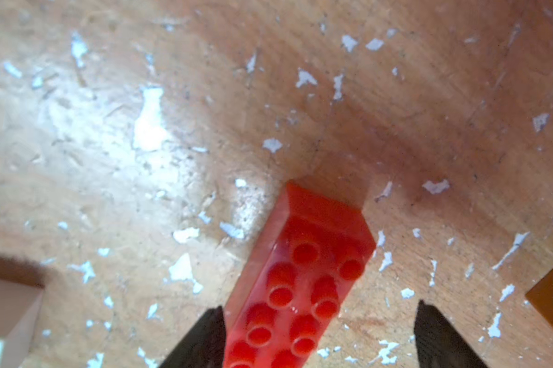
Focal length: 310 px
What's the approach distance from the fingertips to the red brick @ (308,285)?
0.8 centimeters.
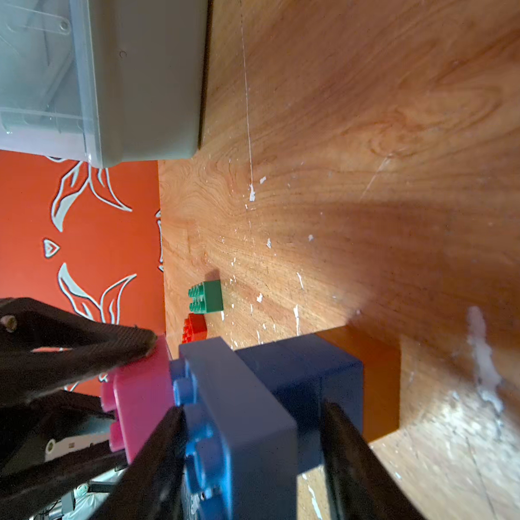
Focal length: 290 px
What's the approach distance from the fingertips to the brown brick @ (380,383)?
1.6 centimeters.
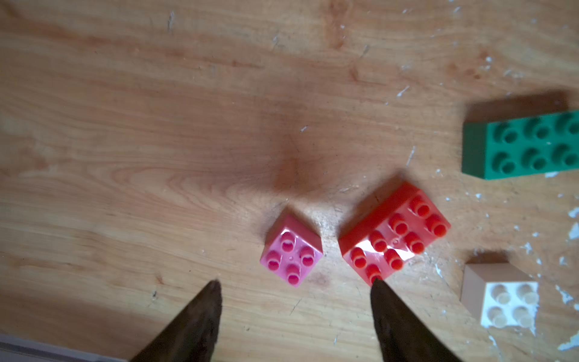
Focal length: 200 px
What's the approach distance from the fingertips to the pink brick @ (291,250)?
3.3 centimeters.
